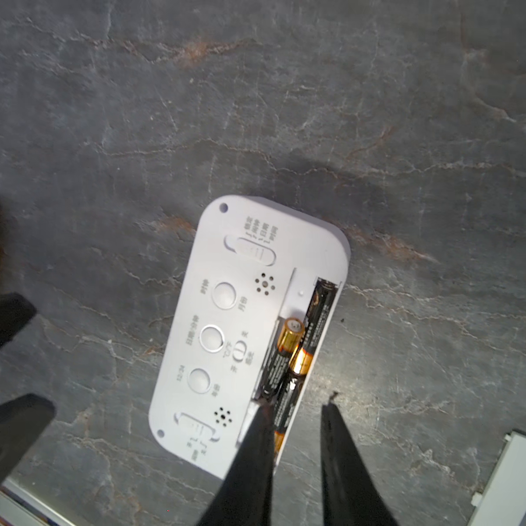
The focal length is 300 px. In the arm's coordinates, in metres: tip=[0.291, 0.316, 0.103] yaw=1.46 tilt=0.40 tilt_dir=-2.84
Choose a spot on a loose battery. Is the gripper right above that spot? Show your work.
Loose battery: pixel (284, 353)
Where the gripper would land: (312, 359)
Gap right in the picture ≈ -0.013 m
Gap up in the picture ≈ 0.003 m
Picture right, in the arm's axes = (cos(yaw), sin(yaw)) = (cos(1.46), sin(1.46)) = (0.111, 0.994)
Picture up, in the arm's axes = (-sin(yaw), cos(yaw)) = (-0.994, 0.111)
Move = gap right × picture right + gap up × picture up = -0.013 × (0.111, 0.994) + 0.003 × (-0.994, 0.111) = (-0.004, -0.013) m
Goal = tip + move = (0.291, 0.316) + (-0.004, -0.013) = (0.287, 0.303) m
Distance to move = √((-0.004)² + (-0.013)²) = 0.014 m
Lined up (within 0.02 m)? 0.014 < 0.02, so yes
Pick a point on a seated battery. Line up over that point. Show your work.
Seated battery: pixel (320, 305)
Where the gripper would land: (312, 359)
Gap right in the picture ≈ 0.003 m
Gap up in the picture ≈ 0.025 m
Picture right, in the arm's axes = (cos(yaw), sin(yaw)) = (cos(1.46), sin(1.46)) = (0.111, 0.994)
Picture up, in the arm's axes = (-sin(yaw), cos(yaw)) = (-0.994, 0.111)
Move = gap right × picture right + gap up × picture up = 0.003 × (0.111, 0.994) + 0.025 × (-0.994, 0.111) = (-0.025, 0.006) m
Goal = tip + move = (0.291, 0.316) + (-0.025, 0.006) = (0.266, 0.322) m
Distance to move = √((-0.025)² + 0.006²) = 0.026 m
Lined up before moving (within 0.02 m)? 0.026 ≥ 0.02, so no
